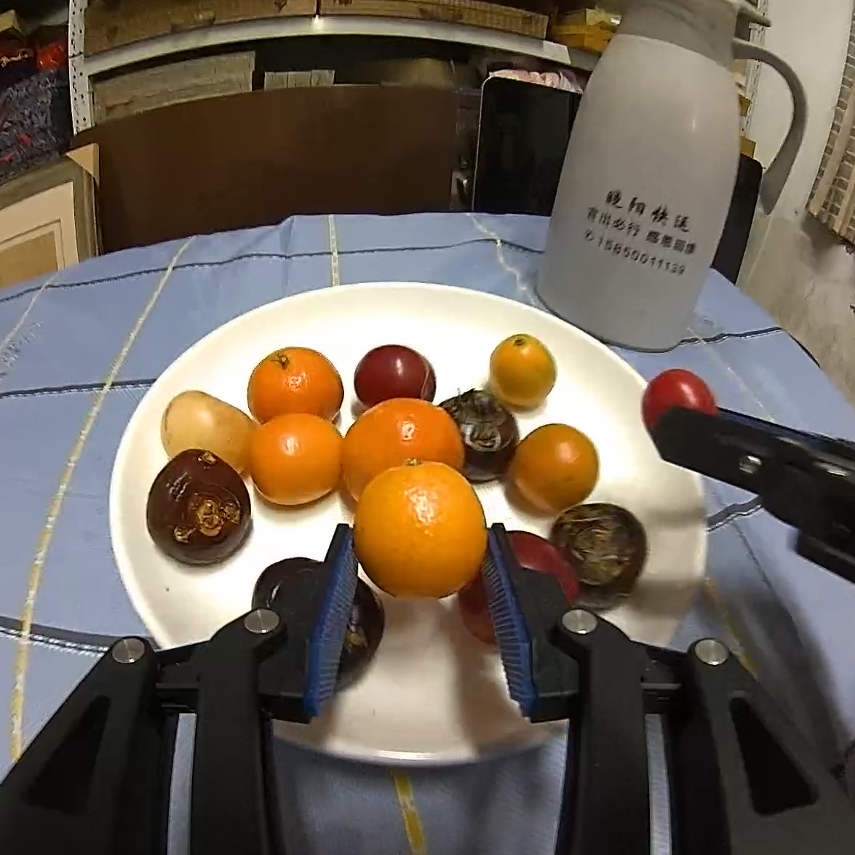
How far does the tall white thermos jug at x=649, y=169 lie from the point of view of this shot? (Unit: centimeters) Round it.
about 23 centimeters
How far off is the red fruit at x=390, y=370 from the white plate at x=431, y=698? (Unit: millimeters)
about 137 millimeters
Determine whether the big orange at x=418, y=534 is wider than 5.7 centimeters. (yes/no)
no
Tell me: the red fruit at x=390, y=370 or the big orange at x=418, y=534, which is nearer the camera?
the big orange
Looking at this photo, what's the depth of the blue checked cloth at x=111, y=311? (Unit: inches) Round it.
about 12 inches
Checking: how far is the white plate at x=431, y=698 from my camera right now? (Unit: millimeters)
about 128 millimeters
